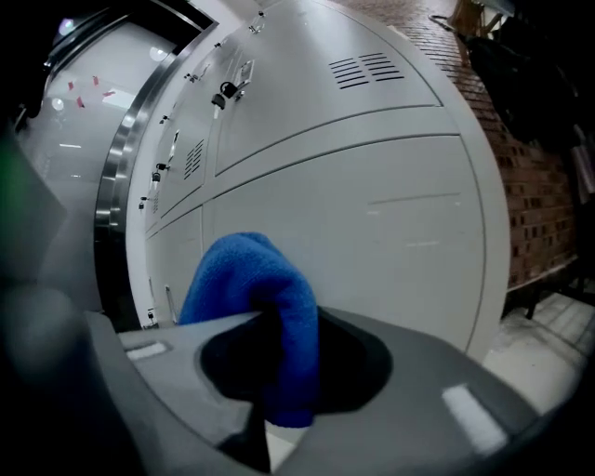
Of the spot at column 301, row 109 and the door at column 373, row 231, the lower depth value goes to the door at column 373, row 231.
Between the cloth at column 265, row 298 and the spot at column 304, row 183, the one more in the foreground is the cloth at column 265, row 298.
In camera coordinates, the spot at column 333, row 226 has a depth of four inches.
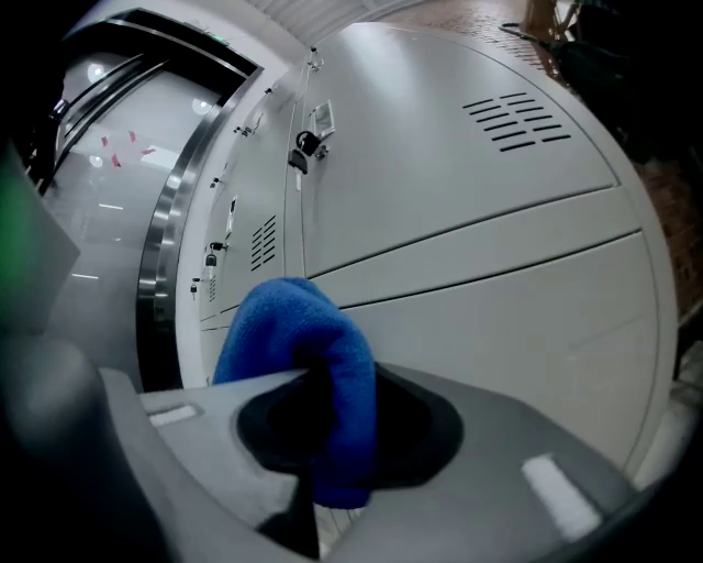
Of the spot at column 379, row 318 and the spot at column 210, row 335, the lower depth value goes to the spot at column 379, row 318.
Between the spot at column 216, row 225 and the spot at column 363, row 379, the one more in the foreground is the spot at column 363, row 379.
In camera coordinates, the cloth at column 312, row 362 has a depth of three inches.
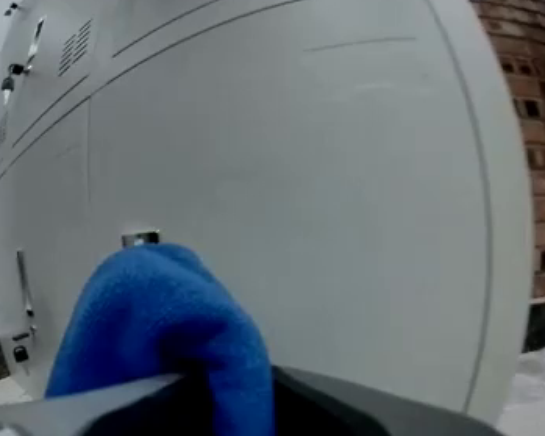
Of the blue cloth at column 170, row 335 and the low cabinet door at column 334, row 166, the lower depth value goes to the blue cloth.
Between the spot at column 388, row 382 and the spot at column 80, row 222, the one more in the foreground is the spot at column 388, row 382.
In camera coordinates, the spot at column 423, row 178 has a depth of five inches.
